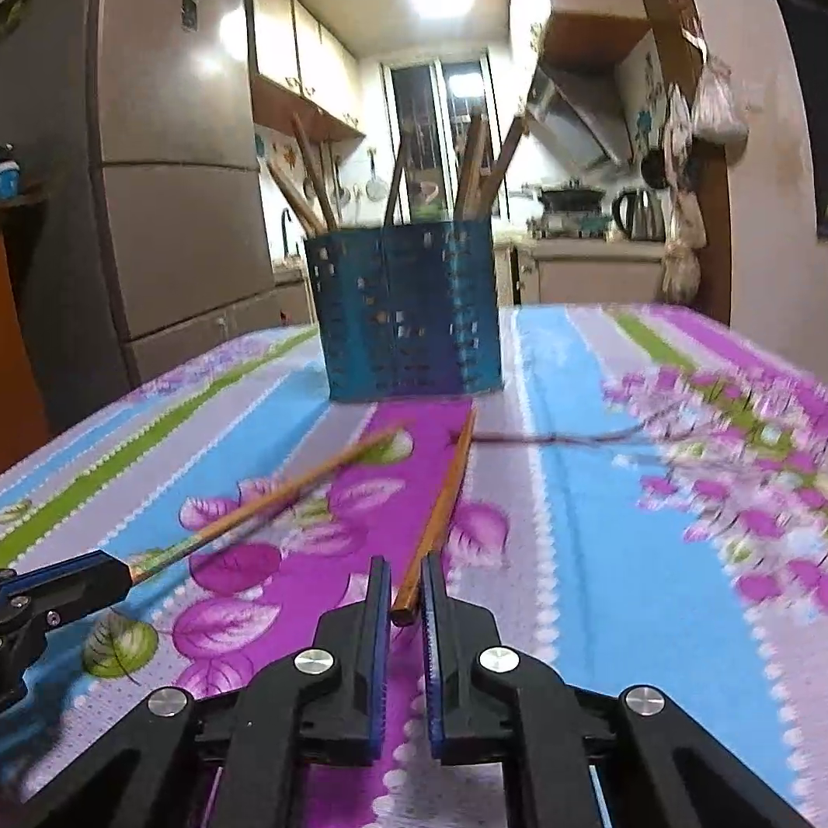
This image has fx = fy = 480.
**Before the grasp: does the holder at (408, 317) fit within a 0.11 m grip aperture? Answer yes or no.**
no

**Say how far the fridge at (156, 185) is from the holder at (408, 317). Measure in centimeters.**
77.5

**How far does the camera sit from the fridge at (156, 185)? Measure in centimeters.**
76.9

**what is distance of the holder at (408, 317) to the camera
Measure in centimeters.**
34.9

